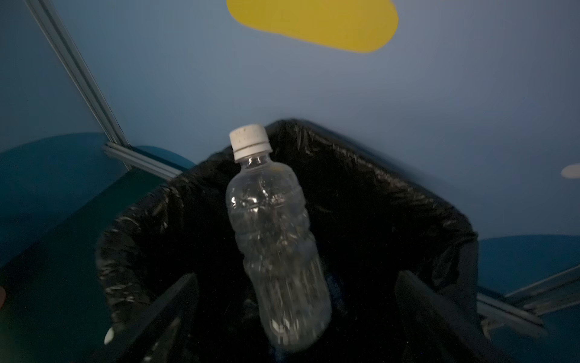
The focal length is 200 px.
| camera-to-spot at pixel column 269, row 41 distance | 33 cm |
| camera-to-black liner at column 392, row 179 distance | 29 cm |
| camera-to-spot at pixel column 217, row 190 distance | 28 cm |
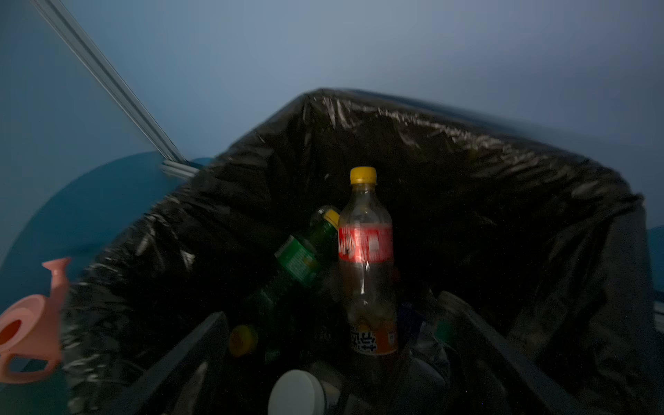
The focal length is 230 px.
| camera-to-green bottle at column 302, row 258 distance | 29 cm |
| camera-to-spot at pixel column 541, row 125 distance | 26 cm |
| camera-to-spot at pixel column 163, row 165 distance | 69 cm |
